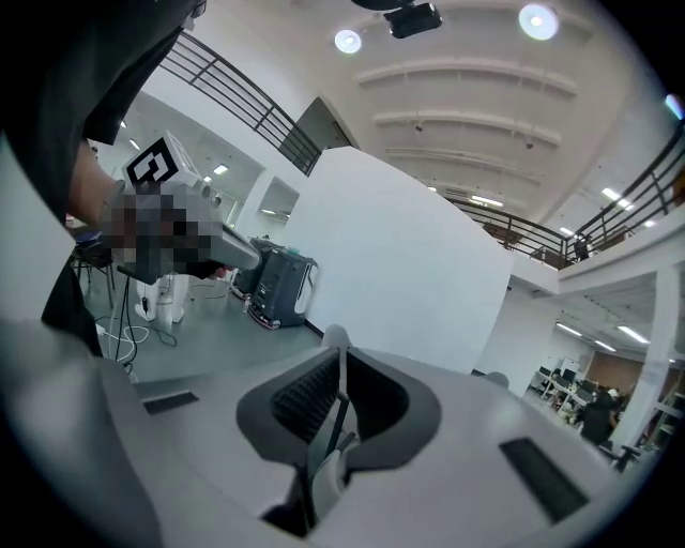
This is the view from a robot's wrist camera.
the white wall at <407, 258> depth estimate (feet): 6.5
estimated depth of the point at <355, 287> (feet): 7.2
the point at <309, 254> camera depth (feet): 8.9
